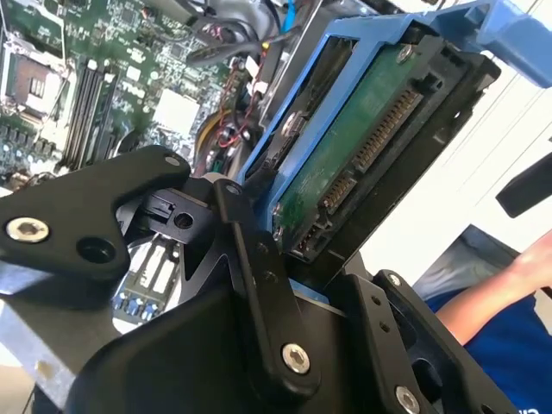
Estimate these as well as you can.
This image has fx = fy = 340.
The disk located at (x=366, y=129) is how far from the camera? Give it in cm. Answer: 10.0 cm
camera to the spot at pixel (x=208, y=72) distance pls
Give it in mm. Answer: 409 mm
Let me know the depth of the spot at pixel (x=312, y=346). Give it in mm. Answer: 71 mm
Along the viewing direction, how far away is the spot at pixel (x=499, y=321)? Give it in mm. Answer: 811 mm
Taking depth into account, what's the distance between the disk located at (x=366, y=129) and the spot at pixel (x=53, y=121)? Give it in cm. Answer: 46.0 cm
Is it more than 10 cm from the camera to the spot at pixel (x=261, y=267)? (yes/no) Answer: no
